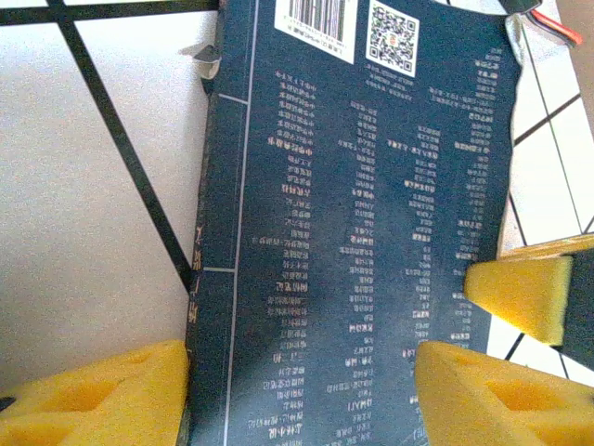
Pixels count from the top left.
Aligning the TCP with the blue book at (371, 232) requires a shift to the right.
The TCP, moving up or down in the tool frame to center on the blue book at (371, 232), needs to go 1 cm up.
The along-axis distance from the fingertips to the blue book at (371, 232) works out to 5 cm.
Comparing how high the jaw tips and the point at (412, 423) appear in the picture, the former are higher.
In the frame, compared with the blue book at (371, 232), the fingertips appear lower.
